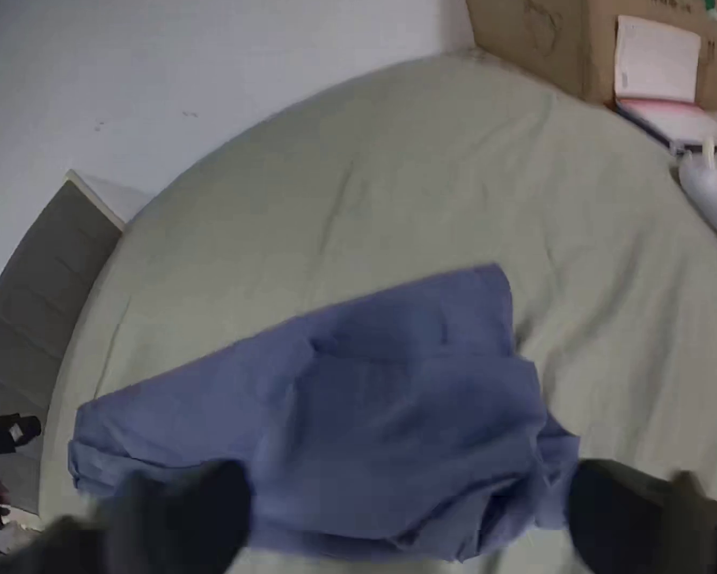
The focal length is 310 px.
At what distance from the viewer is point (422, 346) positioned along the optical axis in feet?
0.63

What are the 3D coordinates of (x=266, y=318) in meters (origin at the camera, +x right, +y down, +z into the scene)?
(-0.082, 0.026, 0.264)

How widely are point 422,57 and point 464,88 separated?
0.422 feet

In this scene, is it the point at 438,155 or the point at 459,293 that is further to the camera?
the point at 438,155

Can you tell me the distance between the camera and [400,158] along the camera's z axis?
0.28 meters

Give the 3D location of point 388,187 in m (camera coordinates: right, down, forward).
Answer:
(0.025, -0.090, 0.265)

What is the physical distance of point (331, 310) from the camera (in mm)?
231

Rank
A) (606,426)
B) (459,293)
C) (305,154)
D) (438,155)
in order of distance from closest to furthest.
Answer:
(606,426) → (459,293) → (438,155) → (305,154)

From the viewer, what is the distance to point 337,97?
0.38 meters

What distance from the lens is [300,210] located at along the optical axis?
0.30 m

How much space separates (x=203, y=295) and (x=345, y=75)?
391 millimetres

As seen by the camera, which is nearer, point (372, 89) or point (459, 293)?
point (459, 293)

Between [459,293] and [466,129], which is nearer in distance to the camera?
[459,293]

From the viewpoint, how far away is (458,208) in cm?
22.9

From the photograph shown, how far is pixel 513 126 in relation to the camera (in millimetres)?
241

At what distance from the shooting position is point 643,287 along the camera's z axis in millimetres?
144

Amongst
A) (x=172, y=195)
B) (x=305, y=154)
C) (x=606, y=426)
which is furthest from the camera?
(x=172, y=195)

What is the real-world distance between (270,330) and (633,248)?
11.37 inches

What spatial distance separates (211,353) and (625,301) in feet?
1.15

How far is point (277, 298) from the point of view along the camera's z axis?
267 mm

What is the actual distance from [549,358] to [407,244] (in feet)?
0.44

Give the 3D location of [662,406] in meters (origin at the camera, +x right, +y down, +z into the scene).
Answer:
(0.184, 0.068, 0.111)

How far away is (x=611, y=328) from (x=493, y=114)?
0.23m
